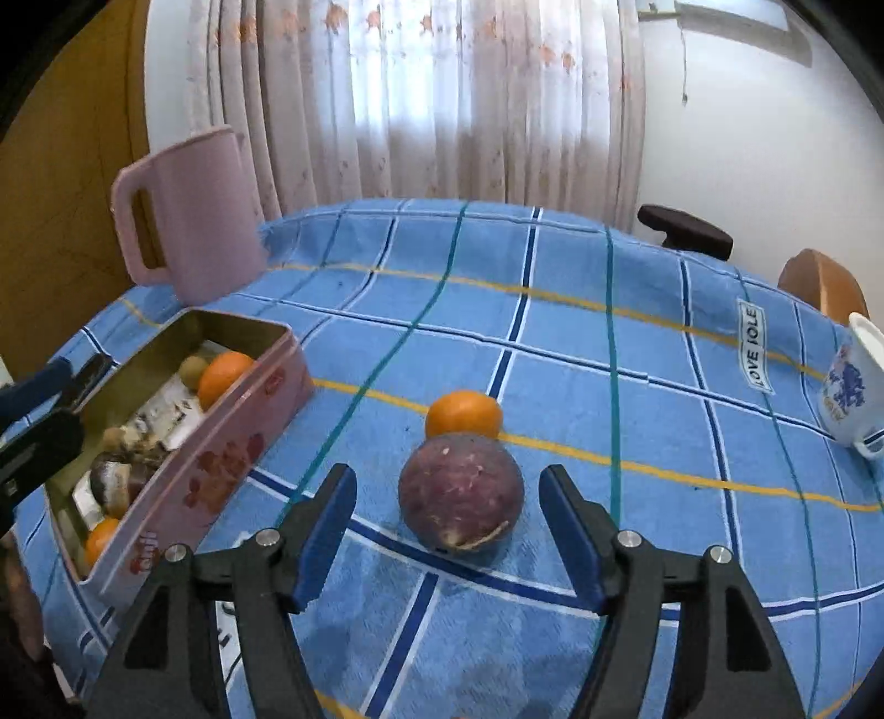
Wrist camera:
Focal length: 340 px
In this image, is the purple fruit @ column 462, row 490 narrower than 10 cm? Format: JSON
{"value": true}
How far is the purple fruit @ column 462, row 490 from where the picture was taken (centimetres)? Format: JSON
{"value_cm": 11.3}
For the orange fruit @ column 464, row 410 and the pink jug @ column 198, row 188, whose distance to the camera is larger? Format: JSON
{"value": "pink jug"}
